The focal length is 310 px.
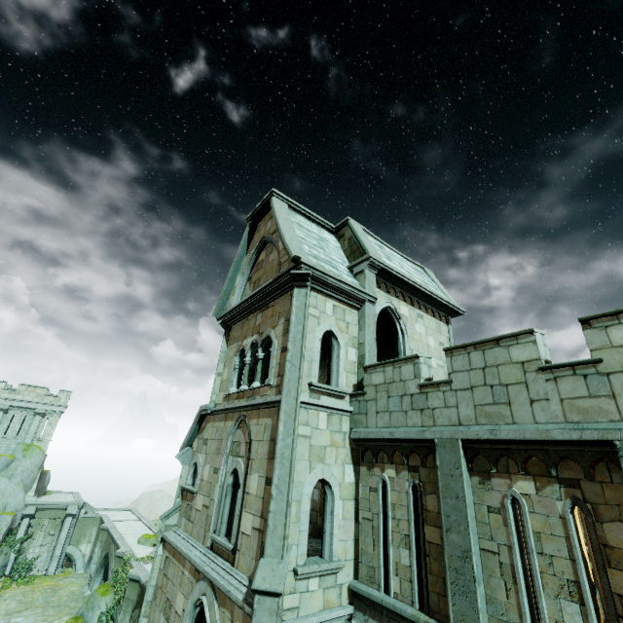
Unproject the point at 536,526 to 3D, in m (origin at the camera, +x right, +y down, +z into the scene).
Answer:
(4.07, 3.88, 5.63)

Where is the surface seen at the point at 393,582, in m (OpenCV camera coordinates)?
(1.93, 6.37, 7.32)

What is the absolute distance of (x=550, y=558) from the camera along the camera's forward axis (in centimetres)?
536

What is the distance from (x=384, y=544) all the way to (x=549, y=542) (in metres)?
3.83

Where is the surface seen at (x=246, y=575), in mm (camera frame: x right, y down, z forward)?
(-1607, 6562, 7734)

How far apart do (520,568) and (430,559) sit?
6.15ft

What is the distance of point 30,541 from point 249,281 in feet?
124

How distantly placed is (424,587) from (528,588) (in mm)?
2104

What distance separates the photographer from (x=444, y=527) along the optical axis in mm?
6605

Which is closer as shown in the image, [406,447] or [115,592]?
[406,447]

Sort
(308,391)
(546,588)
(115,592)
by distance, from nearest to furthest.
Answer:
(546,588)
(308,391)
(115,592)

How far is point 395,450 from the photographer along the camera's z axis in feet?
27.3

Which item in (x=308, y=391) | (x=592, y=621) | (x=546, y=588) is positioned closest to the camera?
(x=592, y=621)

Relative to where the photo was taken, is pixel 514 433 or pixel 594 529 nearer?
pixel 594 529

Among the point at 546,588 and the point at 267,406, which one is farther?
the point at 267,406

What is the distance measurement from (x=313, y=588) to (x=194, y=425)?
25.6 ft

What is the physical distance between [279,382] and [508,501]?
6040 mm

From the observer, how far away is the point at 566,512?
535 cm

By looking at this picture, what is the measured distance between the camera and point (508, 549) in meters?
5.84

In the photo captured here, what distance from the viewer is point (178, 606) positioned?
951cm

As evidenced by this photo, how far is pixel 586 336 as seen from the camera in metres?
5.77

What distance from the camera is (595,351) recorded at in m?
5.59

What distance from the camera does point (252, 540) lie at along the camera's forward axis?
7992 millimetres
